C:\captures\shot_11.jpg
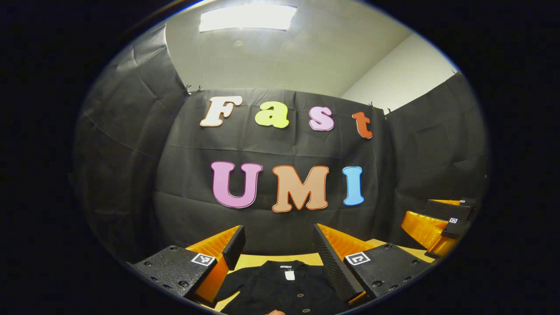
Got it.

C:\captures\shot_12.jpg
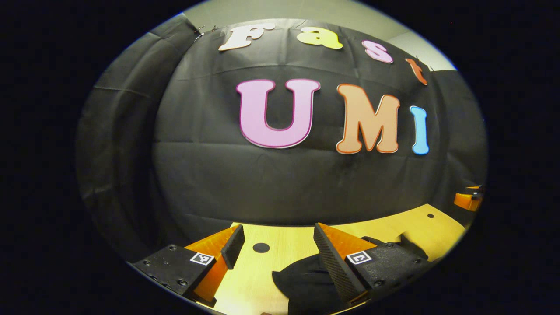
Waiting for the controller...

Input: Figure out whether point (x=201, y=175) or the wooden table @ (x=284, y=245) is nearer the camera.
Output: The wooden table @ (x=284, y=245).
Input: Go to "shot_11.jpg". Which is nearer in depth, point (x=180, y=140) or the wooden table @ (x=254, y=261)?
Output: The wooden table @ (x=254, y=261).
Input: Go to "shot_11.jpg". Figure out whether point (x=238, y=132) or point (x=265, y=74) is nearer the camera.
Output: Point (x=238, y=132).
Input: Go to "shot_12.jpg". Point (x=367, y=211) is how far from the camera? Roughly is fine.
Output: About 49cm.
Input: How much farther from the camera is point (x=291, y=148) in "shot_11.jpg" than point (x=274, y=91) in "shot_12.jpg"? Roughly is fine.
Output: 37cm.
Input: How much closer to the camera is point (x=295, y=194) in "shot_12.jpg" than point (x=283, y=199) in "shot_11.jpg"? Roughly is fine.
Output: 23cm.
